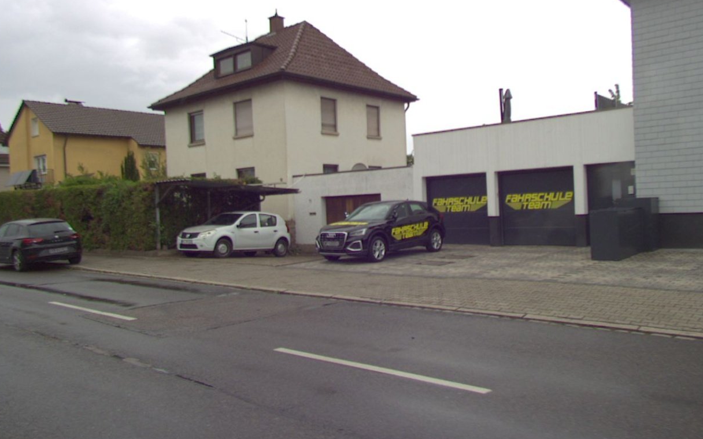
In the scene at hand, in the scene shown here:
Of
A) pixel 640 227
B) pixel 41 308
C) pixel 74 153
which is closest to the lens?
pixel 41 308

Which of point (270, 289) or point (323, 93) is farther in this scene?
point (323, 93)

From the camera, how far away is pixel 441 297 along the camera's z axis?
375 inches

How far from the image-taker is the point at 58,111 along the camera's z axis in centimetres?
4302

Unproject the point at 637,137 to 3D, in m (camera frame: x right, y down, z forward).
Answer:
(7.15, -1.99, 14.12)

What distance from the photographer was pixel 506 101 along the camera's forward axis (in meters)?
19.3

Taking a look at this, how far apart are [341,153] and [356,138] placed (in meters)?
1.21

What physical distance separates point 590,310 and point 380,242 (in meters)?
7.20

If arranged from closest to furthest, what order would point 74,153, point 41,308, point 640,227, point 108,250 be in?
1. point 41,308
2. point 640,227
3. point 108,250
4. point 74,153

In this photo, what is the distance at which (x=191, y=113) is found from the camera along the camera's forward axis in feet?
90.0

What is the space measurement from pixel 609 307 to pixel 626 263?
4.51 metres

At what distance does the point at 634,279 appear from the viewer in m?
9.69

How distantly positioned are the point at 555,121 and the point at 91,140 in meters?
35.5

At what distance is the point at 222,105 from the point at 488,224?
1371 centimetres

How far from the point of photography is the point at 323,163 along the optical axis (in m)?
24.6

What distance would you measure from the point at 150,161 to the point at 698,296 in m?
32.4

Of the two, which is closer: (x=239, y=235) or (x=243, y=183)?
(x=239, y=235)

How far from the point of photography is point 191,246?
17.7 m

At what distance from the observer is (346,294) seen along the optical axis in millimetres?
10499

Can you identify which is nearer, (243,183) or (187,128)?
(243,183)

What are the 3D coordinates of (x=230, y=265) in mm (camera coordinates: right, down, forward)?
(-3278, 1204, 15835)

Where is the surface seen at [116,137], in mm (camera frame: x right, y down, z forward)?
(-17031, -5801, 42489)

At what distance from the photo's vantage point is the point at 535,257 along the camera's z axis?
46.2 ft
